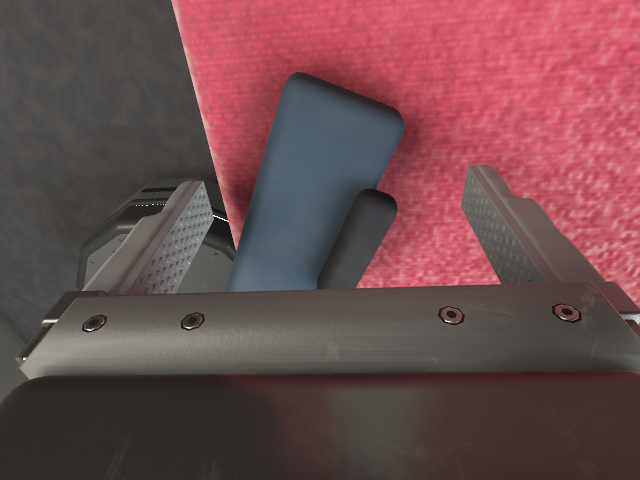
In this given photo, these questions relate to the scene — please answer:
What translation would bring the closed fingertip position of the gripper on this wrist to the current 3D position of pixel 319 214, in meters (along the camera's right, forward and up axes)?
(-0.006, 0.001, -0.009)

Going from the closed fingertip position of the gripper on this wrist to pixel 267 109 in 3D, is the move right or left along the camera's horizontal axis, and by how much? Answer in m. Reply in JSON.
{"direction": "left", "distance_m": 0.028}

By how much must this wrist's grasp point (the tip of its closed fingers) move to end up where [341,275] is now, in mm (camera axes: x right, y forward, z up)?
(4, 8, -37)

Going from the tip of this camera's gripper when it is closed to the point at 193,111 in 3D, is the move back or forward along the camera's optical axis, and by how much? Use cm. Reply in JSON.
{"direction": "forward", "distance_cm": 77.8}

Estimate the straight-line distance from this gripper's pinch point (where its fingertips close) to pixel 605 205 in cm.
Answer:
13.1

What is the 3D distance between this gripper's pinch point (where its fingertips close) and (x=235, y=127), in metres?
0.05

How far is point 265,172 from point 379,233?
54 millimetres

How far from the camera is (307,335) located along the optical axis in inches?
2.71

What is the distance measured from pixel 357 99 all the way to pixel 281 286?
9.7 centimetres

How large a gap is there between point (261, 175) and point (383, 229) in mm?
56

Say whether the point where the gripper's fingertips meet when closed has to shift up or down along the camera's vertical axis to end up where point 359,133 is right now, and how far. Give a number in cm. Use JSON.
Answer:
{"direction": "up", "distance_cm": 2.0}

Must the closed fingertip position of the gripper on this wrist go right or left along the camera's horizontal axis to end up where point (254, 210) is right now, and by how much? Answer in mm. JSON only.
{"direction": "left", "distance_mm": 35}

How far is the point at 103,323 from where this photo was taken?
0.248 ft

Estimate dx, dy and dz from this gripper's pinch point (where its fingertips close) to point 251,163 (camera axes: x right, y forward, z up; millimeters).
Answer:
(-38, 10, 15)

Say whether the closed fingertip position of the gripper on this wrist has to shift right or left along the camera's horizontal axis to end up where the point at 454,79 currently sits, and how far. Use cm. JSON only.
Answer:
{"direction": "right", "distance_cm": 4.8}

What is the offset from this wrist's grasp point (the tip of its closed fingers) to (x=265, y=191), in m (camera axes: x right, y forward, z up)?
(-0.029, -0.004, 0.000)

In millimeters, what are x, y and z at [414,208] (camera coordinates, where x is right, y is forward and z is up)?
(46, 182, 15)

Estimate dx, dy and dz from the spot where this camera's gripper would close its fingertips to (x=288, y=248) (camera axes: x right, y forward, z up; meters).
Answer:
(-0.021, 0.013, -0.024)

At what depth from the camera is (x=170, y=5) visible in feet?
2.66

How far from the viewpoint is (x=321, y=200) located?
0.523 ft
